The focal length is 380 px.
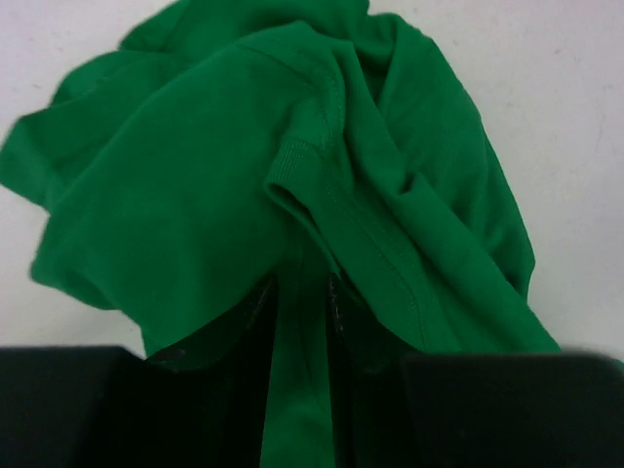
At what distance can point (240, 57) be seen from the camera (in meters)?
0.145

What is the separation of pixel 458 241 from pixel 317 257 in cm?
6.0

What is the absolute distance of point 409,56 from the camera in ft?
0.556

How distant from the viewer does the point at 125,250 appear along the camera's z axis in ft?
0.478

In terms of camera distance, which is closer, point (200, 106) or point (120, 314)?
point (200, 106)

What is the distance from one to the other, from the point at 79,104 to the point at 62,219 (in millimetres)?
47

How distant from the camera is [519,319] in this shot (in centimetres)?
17.2

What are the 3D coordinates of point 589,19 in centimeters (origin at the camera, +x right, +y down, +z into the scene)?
(14.8, -11.9, 20.6)

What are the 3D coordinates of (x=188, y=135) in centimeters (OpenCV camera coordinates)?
(-5.1, -4.0, 14.9)

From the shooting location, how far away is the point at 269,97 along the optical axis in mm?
151

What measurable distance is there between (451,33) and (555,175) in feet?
0.326

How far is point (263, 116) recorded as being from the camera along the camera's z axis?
153 millimetres

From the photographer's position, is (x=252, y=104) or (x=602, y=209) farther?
(x=602, y=209)

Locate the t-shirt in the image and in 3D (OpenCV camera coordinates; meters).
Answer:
[195, 195], at (-0.049, -0.017, 0.151)

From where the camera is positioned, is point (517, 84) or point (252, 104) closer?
point (252, 104)

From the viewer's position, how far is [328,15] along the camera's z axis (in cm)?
16.6

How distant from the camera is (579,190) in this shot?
219 millimetres

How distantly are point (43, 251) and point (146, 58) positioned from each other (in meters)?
0.090
